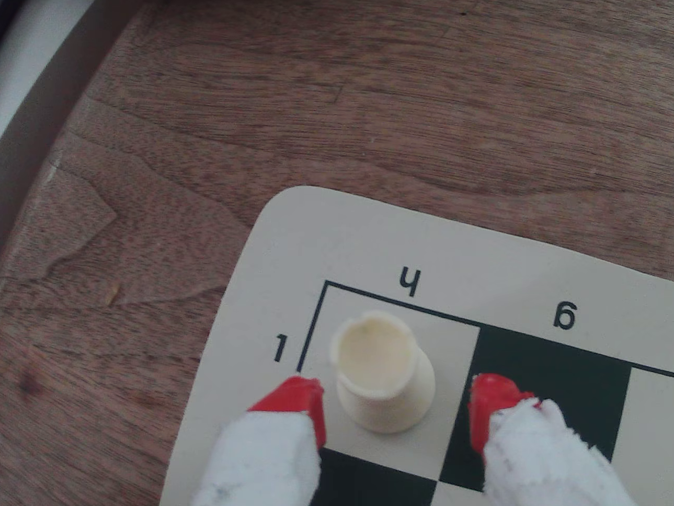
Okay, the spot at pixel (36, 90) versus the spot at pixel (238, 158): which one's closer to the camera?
the spot at pixel (238, 158)
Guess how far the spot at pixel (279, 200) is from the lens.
The depth is 164 millimeters.
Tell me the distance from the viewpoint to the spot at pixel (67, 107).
About 192 millimeters from the camera.
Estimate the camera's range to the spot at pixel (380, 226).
I'd say 158 millimeters.
